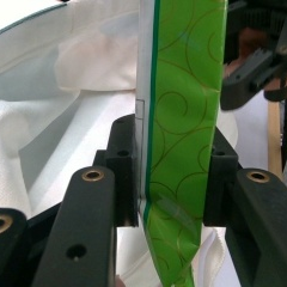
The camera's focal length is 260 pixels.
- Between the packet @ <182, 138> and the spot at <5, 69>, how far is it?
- As the crow flies, the spot at <5, 69> to the packet @ <182, 138> is 175 millimetres.
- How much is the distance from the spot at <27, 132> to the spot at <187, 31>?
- Measured in 3D, the distance from the spot at <27, 132> to the spot at <187, 31> is 182 millimetres.
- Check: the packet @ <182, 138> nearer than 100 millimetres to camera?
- Yes.
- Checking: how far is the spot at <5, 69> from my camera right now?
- The range from the camera to the spot at <5, 69> is 196 millimetres.
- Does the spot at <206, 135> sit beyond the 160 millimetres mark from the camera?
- No.
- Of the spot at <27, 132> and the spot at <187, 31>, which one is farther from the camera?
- In this photo, of the spot at <187, 31> and the spot at <27, 132>, the more distant one is the spot at <27, 132>.
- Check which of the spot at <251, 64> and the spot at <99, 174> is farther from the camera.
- Comparing the spot at <99, 174> and the spot at <251, 64>, the more distant object is the spot at <251, 64>.
